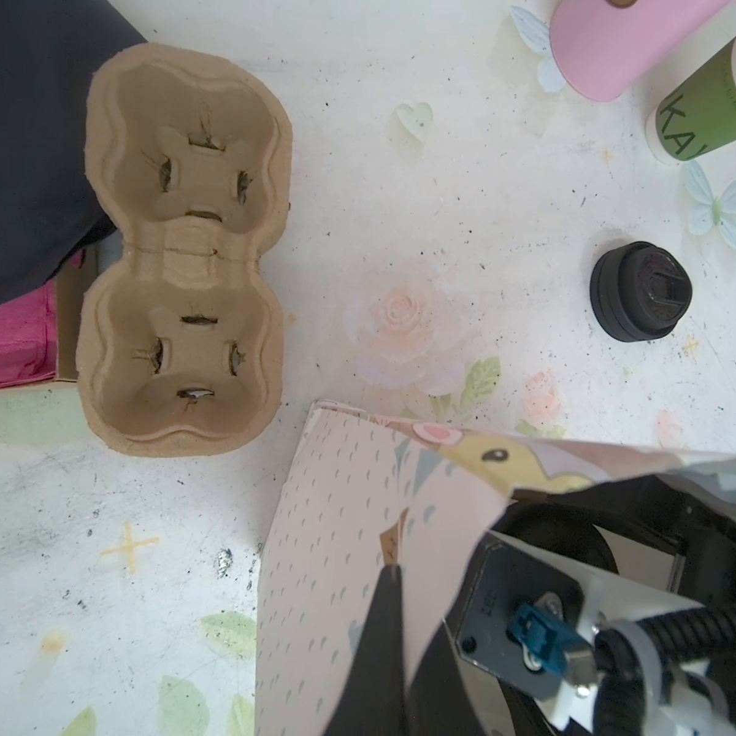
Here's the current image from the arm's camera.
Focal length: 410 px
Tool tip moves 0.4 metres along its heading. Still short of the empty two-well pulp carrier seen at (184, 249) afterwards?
nope

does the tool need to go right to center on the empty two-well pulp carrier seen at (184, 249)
nope

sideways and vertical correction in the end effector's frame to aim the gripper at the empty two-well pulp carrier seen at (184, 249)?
left by 0.122 metres; up by 0.032 metres

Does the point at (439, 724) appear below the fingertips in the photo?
yep

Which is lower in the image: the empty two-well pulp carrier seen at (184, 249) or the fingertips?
the fingertips

